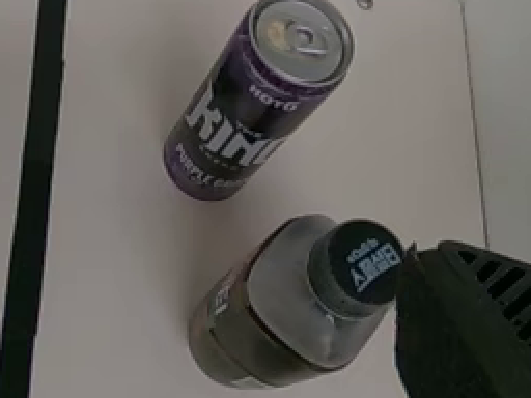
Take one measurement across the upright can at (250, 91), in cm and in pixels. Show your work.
Physical size ≈ 5.4 cm
Edges: (216, 60), (293, 132)
Apparent size = √((293 - 216)² + (132 - 60)²) = 105 px
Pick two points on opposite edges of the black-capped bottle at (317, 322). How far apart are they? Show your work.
Physical size ≈ 6.8 cm
Edges: (253, 253), (352, 361)
Apparent size = √((352 - 253)² + (361 - 253)²) = 147 px
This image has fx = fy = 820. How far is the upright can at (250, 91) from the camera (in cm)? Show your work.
Depth = focal length · physical size / apparent size = 820 · 5.4 / 105 = 42.2 cm
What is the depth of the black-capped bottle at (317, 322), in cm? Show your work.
Depth = focal length · physical size / apparent size = 820 · 6.8 / 147 = 37.9 cm
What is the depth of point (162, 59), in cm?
54.5
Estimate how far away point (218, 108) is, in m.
0.43
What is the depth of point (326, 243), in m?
0.34
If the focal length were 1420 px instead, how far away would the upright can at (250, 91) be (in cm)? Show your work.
Depth = focal length · physical size / apparent size = 1420 · 5.4 / 105 = 73.0 cm
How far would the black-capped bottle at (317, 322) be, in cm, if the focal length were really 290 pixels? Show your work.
Depth = focal length · physical size / apparent size = 290 · 6.8 / 147 = 13.4 cm
